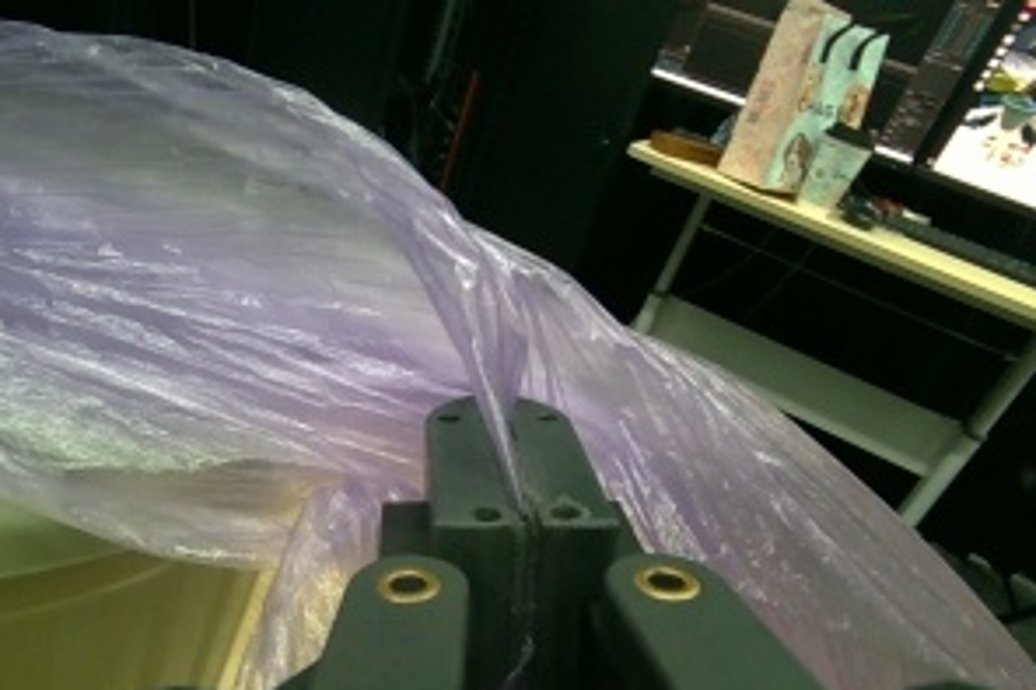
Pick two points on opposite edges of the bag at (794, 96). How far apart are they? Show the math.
Actual size ~ 21.1 cm
Endpoints: (753, 79), (860, 123)
Apparent size = sqrt((860 - 753)**2 + (123 - 79)**2) = 116 px
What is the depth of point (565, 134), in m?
1.663
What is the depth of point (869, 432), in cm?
177.2
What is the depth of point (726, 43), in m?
1.584
